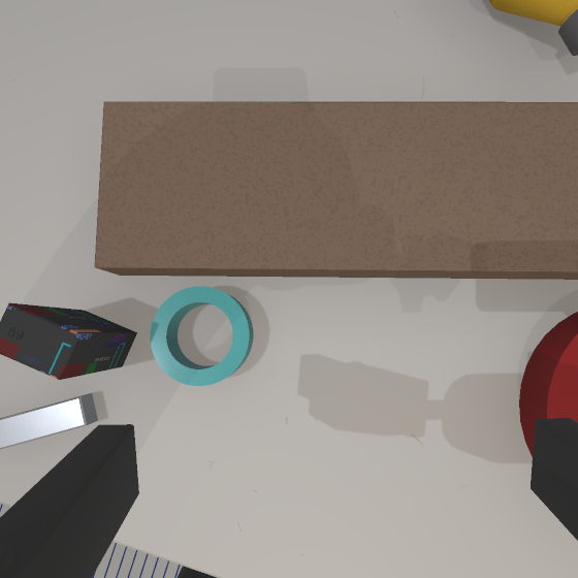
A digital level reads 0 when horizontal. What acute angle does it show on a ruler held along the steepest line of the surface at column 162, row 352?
Roughly 1°
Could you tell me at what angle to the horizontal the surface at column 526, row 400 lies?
Roughly 90°
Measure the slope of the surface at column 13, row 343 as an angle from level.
Roughly 0°
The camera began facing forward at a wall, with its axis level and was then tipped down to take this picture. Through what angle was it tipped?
Roughly 84°
